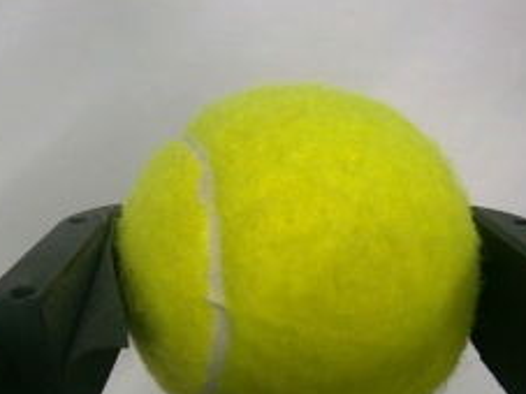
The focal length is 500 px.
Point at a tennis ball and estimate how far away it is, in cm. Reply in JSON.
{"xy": [300, 242], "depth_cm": 7.7}
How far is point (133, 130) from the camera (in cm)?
18.6
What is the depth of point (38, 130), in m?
0.18
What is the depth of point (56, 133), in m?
0.18
